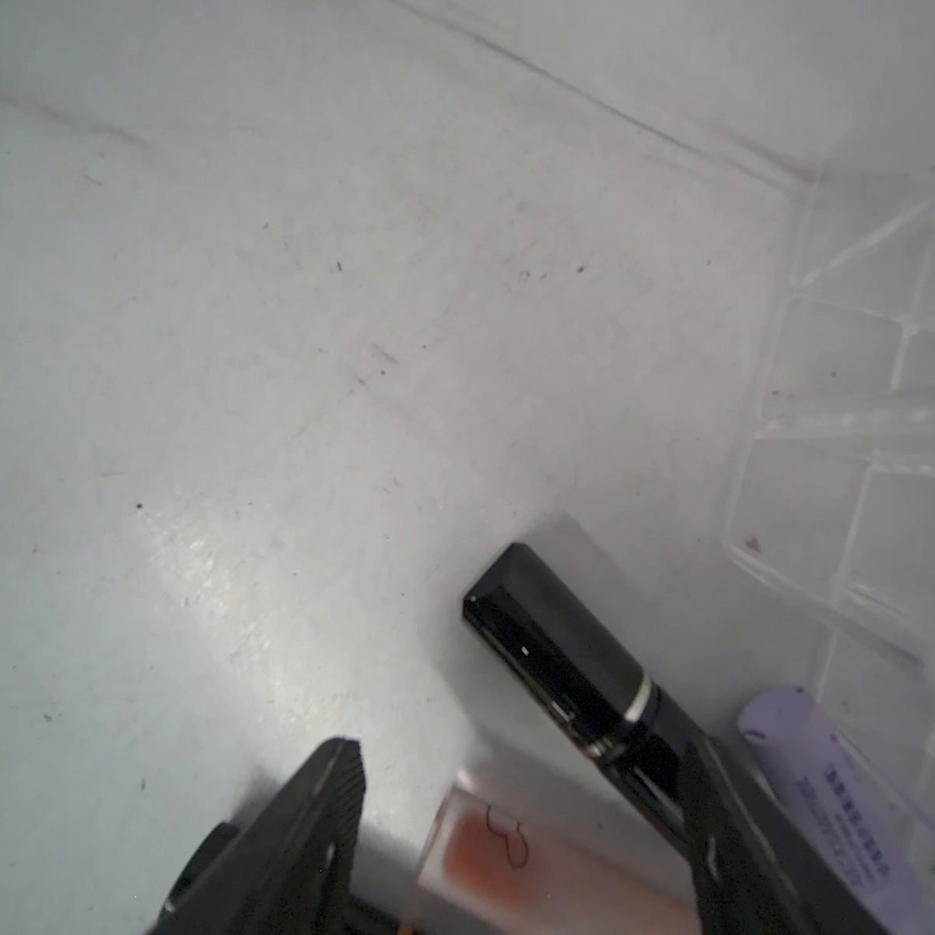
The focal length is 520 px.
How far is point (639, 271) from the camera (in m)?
0.116
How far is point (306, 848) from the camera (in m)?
0.073
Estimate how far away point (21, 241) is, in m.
0.122
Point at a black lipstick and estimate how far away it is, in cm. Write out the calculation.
Position in the image: (612, 709)
Opposite edges: (564, 730), (637, 661)
Size in pixels = sqrt((637 - 564)^2 + (730 - 661)^2) = 100 px
Real size: about 2.0 cm
Depth = focal length * real size / size in pixels = 520 * 2.0 / 100 = 10.4 cm
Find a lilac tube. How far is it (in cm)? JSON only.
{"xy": [834, 813], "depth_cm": 10.6}
